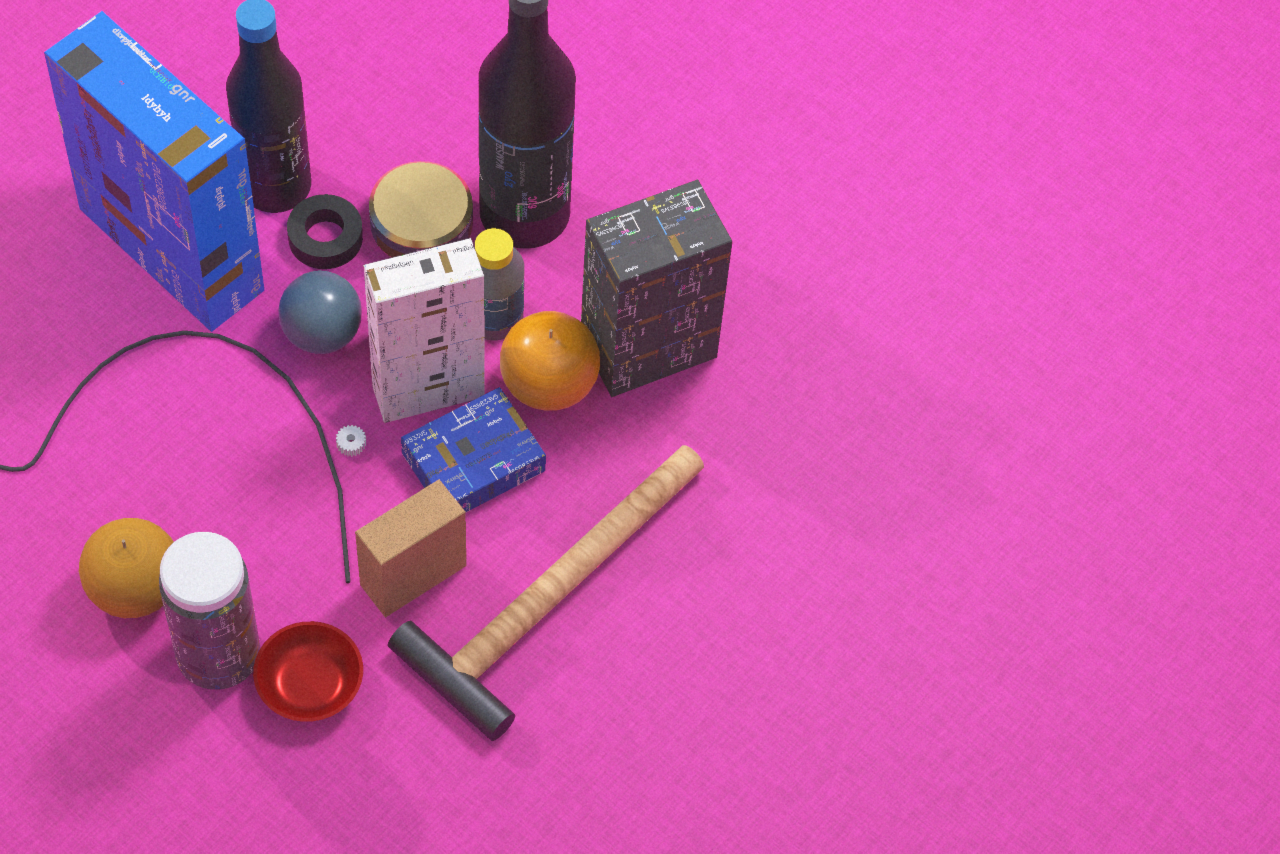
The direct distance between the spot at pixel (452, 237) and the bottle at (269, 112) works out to 0.19 m.
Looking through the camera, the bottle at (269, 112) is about 2.27 m away.
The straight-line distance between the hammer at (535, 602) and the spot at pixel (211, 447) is 0.30 m.
